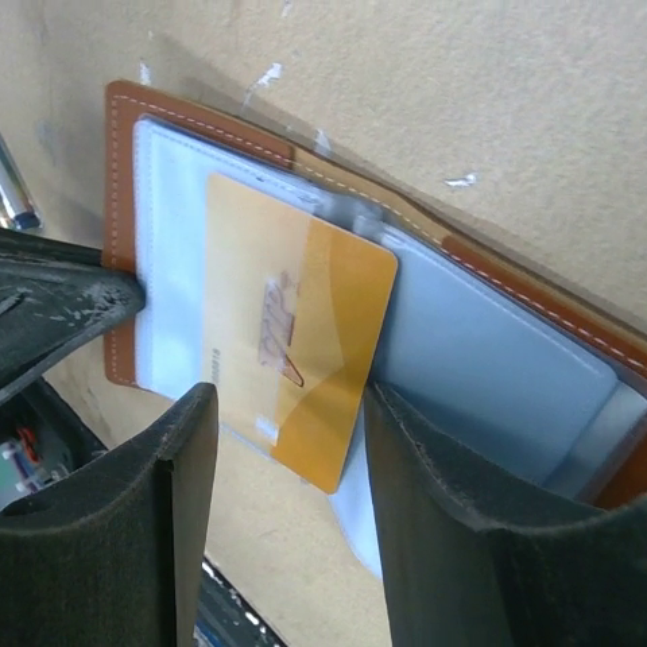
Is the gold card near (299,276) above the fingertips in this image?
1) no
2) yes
2) yes
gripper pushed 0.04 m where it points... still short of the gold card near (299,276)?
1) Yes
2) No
2) No
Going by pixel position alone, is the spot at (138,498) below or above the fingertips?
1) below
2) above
1) below
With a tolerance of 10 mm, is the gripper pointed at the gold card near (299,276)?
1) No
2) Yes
1) No
